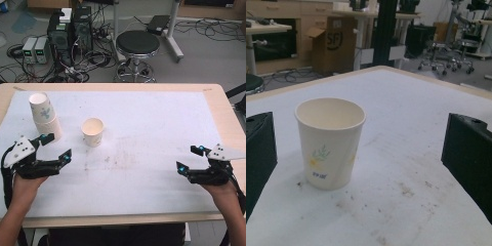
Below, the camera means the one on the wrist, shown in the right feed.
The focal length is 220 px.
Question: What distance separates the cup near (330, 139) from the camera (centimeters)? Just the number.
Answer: 19.8

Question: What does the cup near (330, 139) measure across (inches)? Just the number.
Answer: 2.2

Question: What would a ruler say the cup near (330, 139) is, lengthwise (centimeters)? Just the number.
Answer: 9.9

